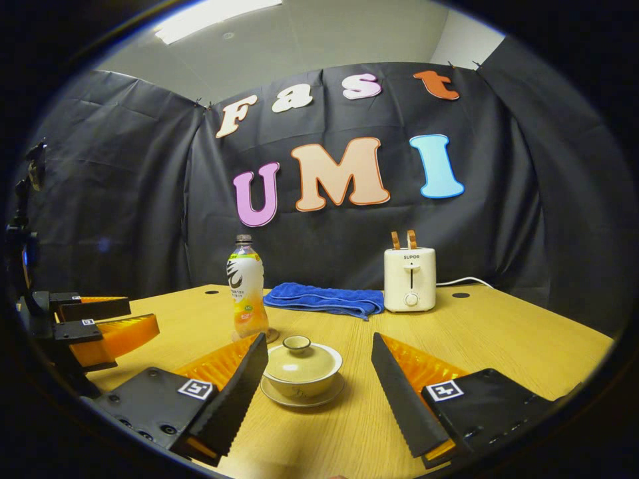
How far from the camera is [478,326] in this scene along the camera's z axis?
0.968 ft

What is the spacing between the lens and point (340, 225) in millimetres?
832

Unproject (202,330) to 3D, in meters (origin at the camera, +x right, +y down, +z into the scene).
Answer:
(-0.261, 0.227, 0.377)

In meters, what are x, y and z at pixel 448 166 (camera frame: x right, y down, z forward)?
(0.496, -0.324, 0.663)

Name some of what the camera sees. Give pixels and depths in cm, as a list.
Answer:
- bottle [246, 289]: 34.0 cm
- teacup [302, 372]: 17.0 cm

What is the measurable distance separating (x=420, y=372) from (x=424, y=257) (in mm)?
412

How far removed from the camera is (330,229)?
2.778 feet

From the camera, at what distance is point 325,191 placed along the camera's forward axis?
86.5 centimetres

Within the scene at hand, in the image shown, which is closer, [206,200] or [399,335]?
[399,335]

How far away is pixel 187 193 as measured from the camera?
1123mm

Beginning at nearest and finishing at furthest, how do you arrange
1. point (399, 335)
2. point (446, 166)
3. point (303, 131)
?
1. point (399, 335)
2. point (446, 166)
3. point (303, 131)

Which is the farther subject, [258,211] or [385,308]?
[258,211]

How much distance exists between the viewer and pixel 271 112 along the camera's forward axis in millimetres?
1011

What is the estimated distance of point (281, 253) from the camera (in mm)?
918

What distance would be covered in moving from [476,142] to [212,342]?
3.643 feet

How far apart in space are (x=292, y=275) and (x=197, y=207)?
738mm

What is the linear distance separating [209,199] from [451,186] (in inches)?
46.00

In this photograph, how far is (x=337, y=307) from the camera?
1.663 feet
